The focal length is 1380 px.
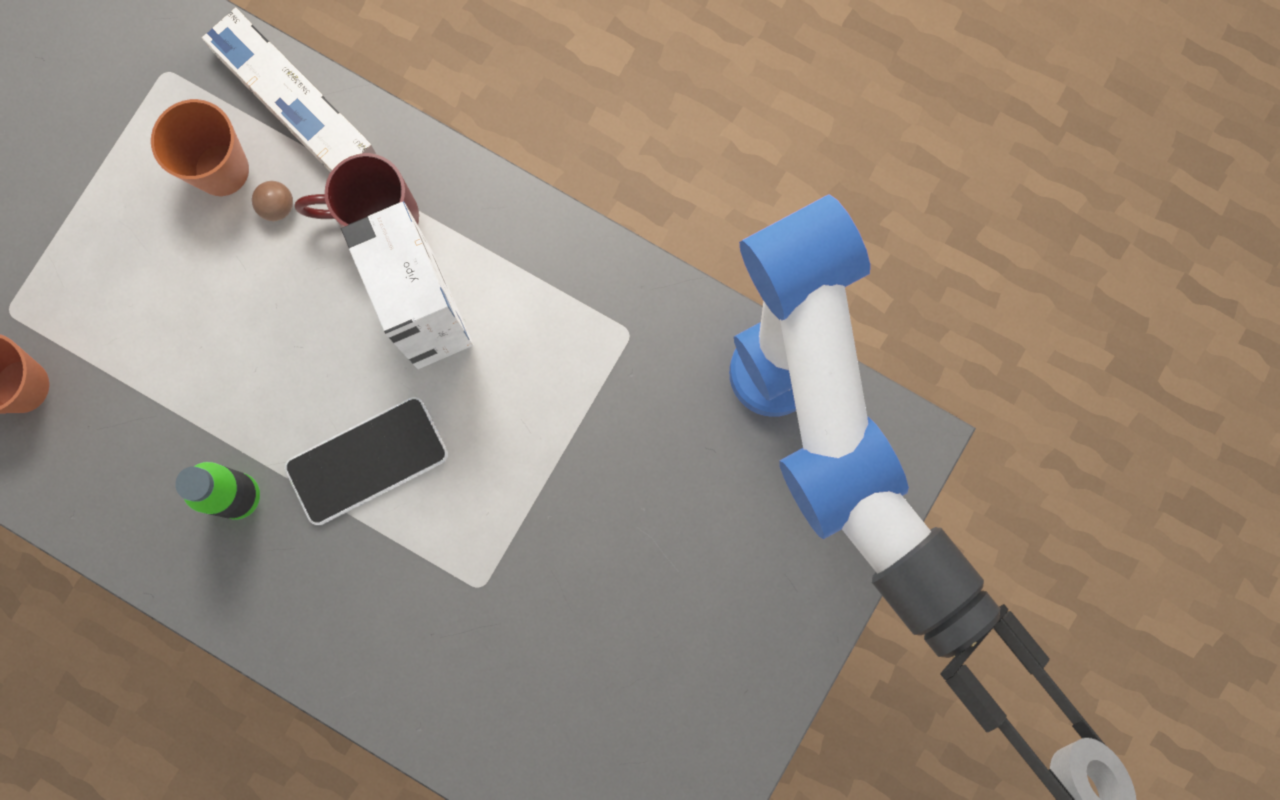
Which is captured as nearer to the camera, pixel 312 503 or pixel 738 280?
pixel 312 503

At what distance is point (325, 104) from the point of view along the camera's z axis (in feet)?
4.472

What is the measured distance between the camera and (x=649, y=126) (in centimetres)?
206.6

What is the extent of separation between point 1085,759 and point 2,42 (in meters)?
1.228

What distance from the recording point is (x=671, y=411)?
4.451ft

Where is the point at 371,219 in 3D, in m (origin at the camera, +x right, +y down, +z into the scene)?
(-0.233, -0.157, 1.201)

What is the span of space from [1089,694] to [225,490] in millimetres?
1266

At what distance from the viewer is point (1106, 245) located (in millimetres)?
2038

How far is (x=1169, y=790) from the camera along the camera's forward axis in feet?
6.304

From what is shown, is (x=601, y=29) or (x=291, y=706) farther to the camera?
(x=601, y=29)

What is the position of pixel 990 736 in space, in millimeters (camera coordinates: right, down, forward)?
(490, 470, 1933)

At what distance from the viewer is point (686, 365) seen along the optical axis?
1364 millimetres

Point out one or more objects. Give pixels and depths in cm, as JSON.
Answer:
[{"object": "box", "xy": [285, 91], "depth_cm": 136.5}, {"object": "cup", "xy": [200, 147], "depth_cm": 138.2}]

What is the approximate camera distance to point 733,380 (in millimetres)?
1329

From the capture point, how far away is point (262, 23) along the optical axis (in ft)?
4.649

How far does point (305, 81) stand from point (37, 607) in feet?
3.274

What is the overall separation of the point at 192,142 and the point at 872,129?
1064 mm
